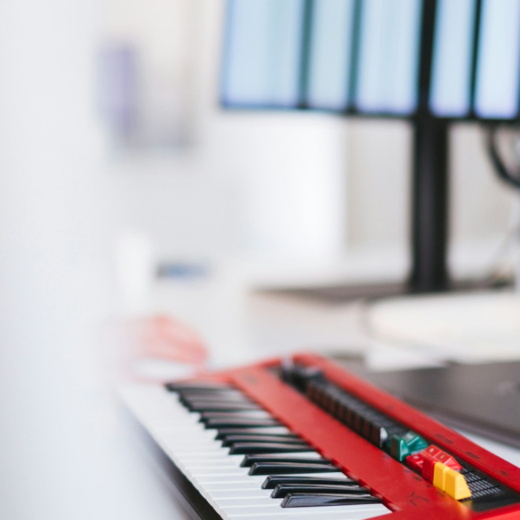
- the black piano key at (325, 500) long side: 5.5 centimetres.
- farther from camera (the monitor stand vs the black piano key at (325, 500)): The monitor stand.
